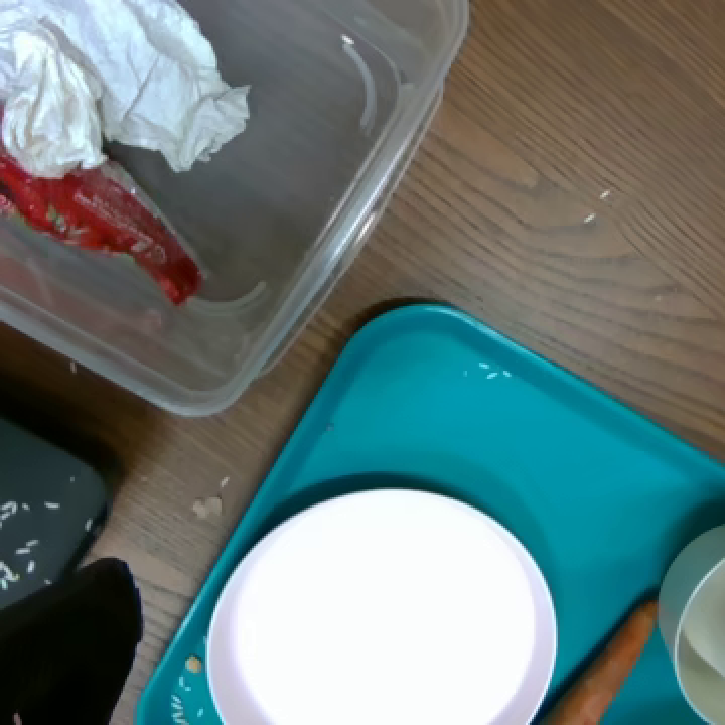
In the wrist camera, up or down from the end effector centerline, how far is the tissue @ (95, 67)? Use mm.
64 mm up.
Lateral offset, tool tip to the tissue @ (95, 67)? Use mm.
148 mm left.
From the gripper's perspective, how far above or below its aim is the red wrapper @ (81, 208)? Use mm.
9 mm up.
Advance the TCP 390 mm along its approach direction: would it remain short of the tissue @ (95, 67)? (Y/N)
N.
On which side, left or right, of the fingers is the red wrapper @ (81, 208)?
Left.
How far ahead, along the approach direction, is the tray @ (454, 415) from the gripper fingers? Use mm.
Approx. 237 mm.
How much farther forward along the gripper's pointing direction is the red wrapper @ (81, 208) than the fingertips? Use mm.
Approx. 210 mm.
